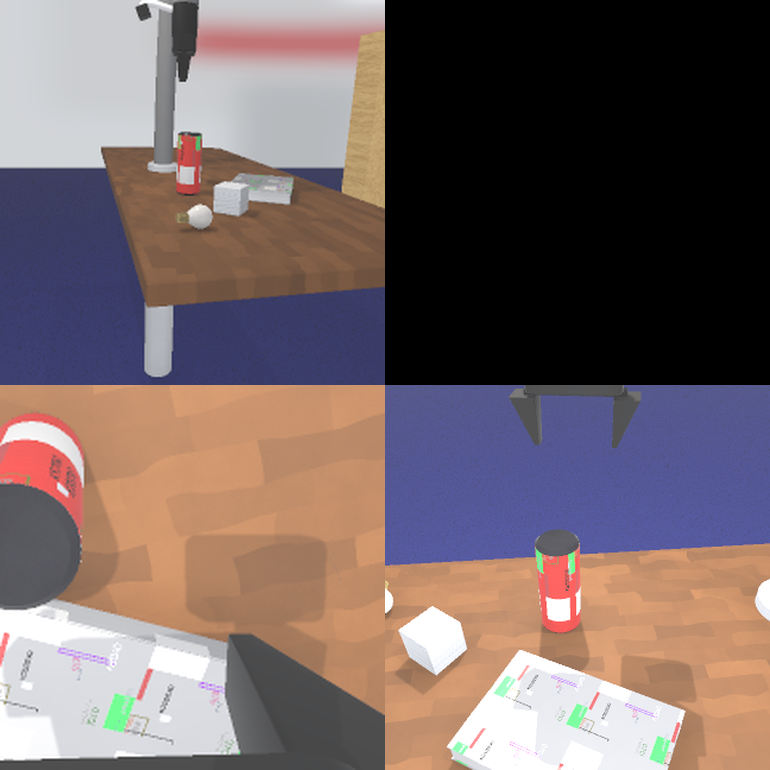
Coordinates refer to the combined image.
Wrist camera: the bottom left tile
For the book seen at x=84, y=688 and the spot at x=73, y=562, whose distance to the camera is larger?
book seen at x=84, y=688
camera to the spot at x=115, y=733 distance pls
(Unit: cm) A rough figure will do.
42
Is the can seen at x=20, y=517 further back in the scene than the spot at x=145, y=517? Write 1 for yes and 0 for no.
0
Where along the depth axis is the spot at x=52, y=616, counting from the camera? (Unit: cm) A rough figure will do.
38
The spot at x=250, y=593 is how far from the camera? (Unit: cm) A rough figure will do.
42
